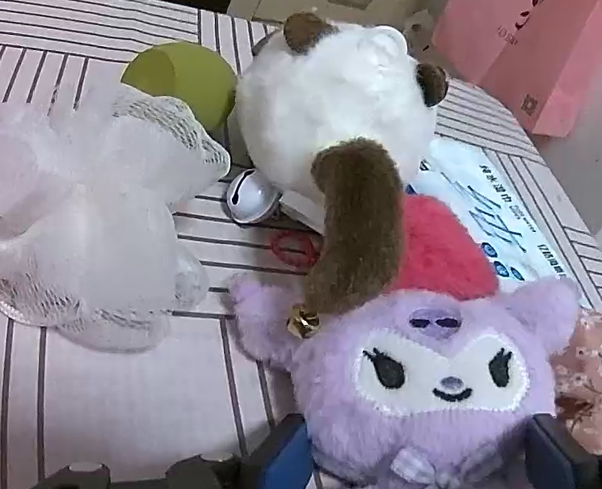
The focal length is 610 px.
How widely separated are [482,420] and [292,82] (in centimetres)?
11.4

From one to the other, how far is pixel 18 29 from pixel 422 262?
0.685 feet

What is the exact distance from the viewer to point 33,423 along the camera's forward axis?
0.449 feet

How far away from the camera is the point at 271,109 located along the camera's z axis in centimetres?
18.6

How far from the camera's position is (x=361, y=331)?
0.16 meters

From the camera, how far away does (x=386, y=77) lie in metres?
0.18

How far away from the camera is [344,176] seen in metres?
0.16

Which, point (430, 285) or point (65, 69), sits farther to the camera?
point (65, 69)

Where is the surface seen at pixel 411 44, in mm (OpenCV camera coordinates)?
(202, -389, 1108)

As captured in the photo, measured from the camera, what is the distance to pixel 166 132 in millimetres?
163

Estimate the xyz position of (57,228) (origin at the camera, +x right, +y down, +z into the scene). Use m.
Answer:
(-0.060, -0.005, 0.139)

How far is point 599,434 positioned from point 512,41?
812mm

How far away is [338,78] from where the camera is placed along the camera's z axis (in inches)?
7.10

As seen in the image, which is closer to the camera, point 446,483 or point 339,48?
point 446,483

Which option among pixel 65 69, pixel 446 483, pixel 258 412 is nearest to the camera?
pixel 446 483

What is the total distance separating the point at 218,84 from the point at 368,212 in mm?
90

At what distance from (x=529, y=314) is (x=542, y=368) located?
1.9 cm

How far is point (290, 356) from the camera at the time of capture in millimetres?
171

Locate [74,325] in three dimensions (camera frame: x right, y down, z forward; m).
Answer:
(-0.060, 0.020, 0.149)

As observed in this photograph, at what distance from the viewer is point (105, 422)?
144 millimetres

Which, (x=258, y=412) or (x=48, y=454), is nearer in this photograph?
(x=48, y=454)

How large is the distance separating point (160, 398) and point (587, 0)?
2.620 ft

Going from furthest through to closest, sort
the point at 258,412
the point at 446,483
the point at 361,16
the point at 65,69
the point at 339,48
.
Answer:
the point at 361,16 > the point at 65,69 > the point at 339,48 > the point at 258,412 > the point at 446,483
